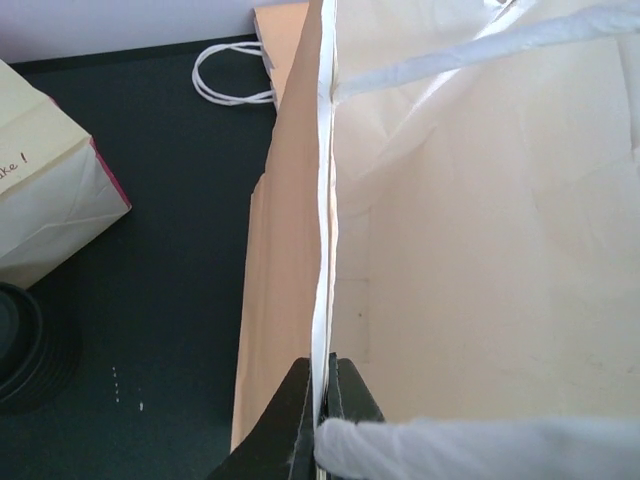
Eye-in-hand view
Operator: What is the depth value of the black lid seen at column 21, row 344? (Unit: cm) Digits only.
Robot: 26.7
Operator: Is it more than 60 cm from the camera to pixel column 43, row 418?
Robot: nope
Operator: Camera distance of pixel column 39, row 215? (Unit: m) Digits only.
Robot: 0.302
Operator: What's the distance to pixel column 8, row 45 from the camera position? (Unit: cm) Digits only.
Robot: 44.7
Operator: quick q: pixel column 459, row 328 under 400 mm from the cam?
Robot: yep
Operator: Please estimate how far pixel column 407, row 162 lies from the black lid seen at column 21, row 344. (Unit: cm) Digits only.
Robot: 28.3
